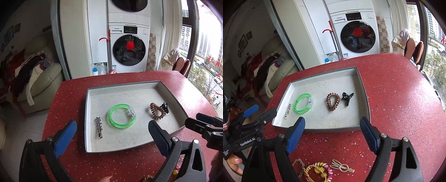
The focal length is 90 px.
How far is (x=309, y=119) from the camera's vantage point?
0.237m

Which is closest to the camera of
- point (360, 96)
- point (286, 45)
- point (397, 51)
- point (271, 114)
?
point (271, 114)

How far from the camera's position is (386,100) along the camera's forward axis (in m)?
0.206

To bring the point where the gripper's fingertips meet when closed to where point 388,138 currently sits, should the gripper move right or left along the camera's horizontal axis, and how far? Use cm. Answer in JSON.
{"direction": "right", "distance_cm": 5.4}

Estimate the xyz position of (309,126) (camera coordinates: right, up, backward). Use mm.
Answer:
(-64, -85, -223)

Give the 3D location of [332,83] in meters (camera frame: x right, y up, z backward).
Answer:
(0.002, 0.044, -0.311)

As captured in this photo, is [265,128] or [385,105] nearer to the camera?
[385,105]

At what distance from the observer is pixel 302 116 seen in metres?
0.253

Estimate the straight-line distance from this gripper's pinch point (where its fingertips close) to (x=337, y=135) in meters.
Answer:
0.084

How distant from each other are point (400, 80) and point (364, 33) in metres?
1.031

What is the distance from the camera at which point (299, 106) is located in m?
0.283

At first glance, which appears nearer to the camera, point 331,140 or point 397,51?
point 331,140

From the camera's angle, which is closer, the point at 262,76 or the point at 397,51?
the point at 397,51

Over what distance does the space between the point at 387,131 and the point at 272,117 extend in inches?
9.58

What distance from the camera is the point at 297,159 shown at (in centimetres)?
15.9

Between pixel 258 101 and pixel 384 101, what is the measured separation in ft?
5.138

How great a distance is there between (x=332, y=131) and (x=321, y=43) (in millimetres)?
1274

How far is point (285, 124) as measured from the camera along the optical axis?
250mm

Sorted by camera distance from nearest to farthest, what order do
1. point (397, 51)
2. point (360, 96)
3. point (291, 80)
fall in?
point (360, 96)
point (291, 80)
point (397, 51)

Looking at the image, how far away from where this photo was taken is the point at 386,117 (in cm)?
17.7

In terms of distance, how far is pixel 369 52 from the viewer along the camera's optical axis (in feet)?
3.582

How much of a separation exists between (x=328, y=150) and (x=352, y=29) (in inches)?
48.90

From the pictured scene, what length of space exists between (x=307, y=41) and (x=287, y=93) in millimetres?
788

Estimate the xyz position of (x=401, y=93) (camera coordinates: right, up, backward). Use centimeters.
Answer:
(21.0, 0.5, -19.9)

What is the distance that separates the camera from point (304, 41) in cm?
81.9

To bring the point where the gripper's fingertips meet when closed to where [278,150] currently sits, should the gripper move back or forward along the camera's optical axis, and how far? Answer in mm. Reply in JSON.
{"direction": "back", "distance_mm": 78}

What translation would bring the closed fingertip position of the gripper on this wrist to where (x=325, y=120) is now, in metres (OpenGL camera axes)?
(-0.018, -0.030, -0.092)
